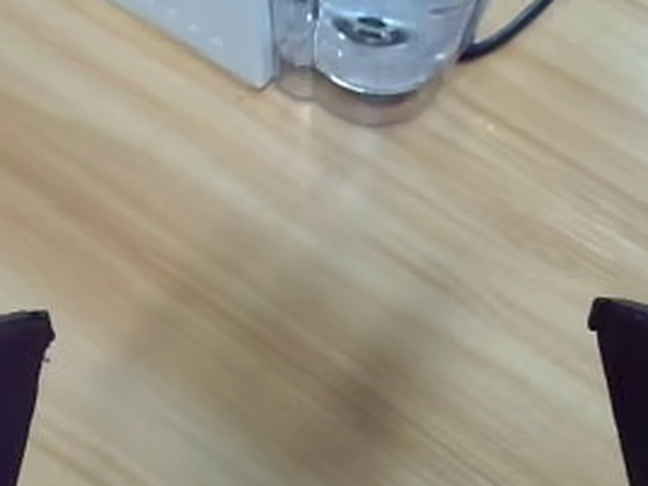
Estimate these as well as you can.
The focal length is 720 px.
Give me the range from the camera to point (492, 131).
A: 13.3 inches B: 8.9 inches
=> A: 13.3 inches
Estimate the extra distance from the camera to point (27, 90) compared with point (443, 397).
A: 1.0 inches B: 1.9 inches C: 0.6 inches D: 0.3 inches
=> B: 1.9 inches
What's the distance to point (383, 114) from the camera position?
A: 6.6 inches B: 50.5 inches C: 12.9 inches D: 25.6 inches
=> C: 12.9 inches
